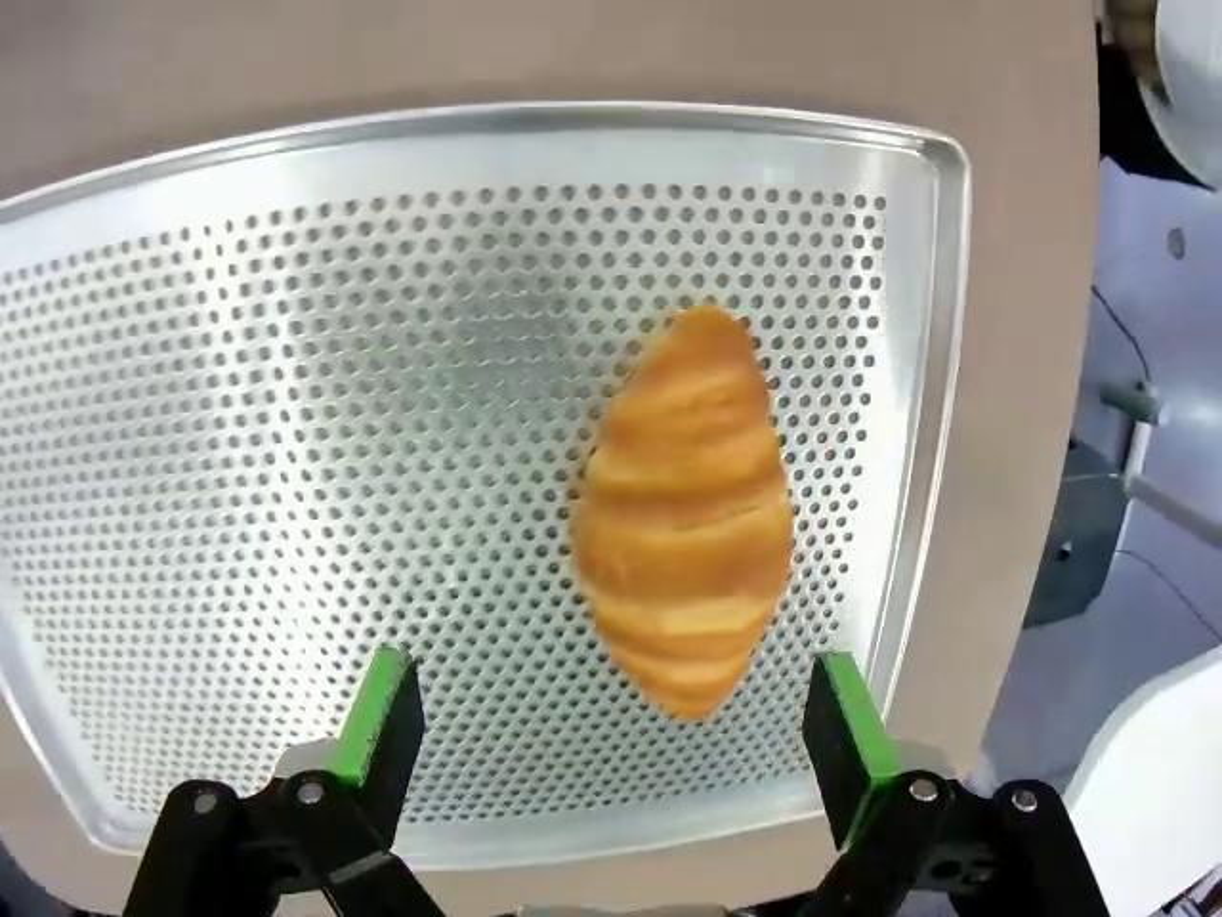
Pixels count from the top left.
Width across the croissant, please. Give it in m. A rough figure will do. about 0.07 metres
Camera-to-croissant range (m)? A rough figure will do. about 0.20 metres
